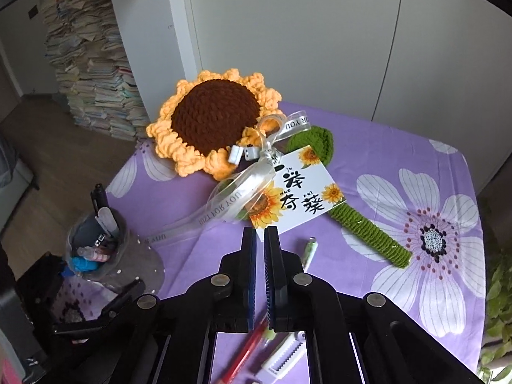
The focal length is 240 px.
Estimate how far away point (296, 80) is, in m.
0.605
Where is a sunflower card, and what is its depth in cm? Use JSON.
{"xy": [302, 192], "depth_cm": 27.3}
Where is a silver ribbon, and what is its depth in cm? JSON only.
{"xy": [240, 190], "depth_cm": 25.0}
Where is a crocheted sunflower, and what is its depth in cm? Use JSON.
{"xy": [212, 113], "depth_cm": 30.4}
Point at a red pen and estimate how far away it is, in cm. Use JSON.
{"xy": [255, 336], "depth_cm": 19.2}
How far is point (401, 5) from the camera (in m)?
0.353
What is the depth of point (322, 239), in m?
0.264
